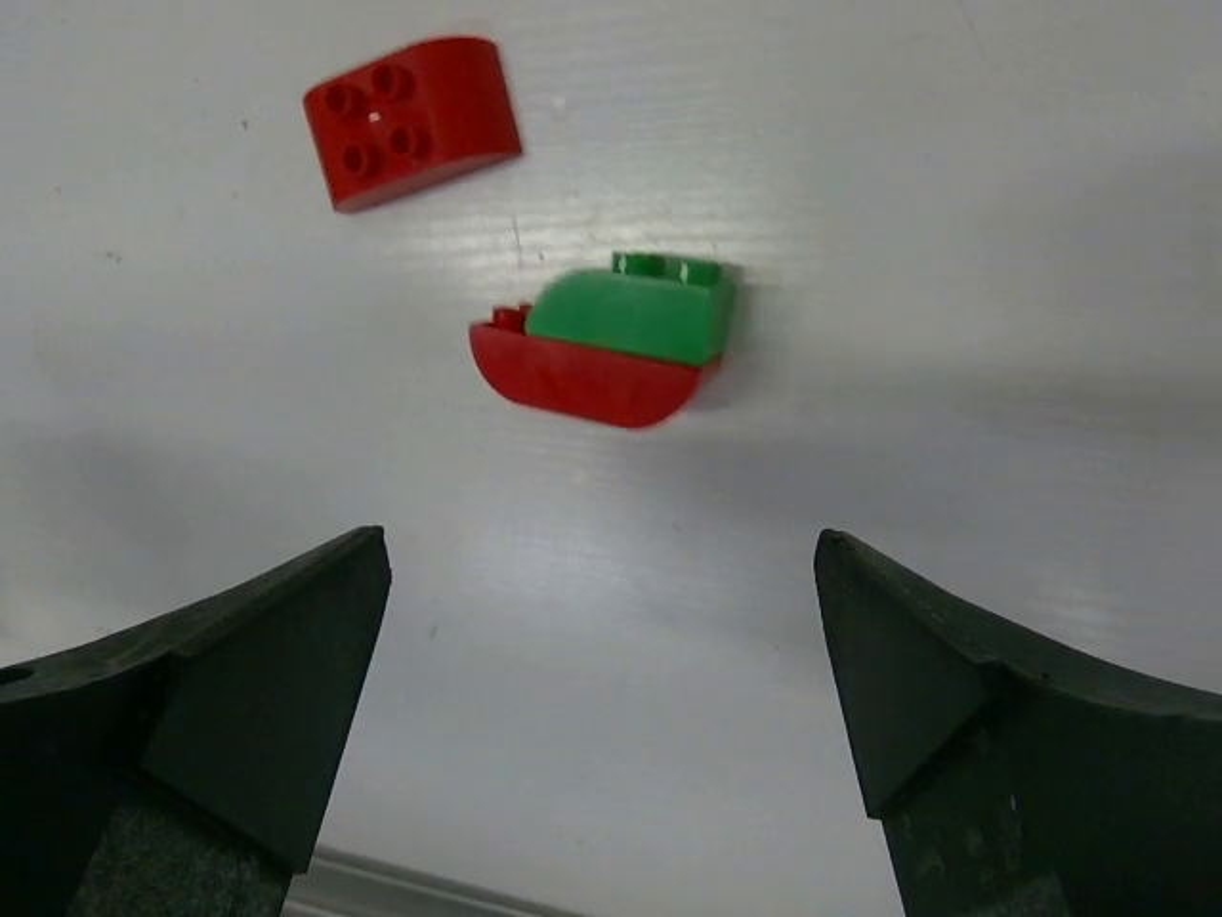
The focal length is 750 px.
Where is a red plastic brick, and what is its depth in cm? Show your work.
Position in the image: (413, 119)
Edges: (317, 150), (505, 88)
Apparent size = √((505 − 317)² + (150 − 88)²) = 198 px
Real size ≈ 5.7 cm
Depth = focal length × real size ÷ apparent size = 750 × 5.7 ÷ 198 = 21.6 cm
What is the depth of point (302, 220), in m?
0.24
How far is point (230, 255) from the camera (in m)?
0.25
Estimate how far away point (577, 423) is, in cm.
22.9
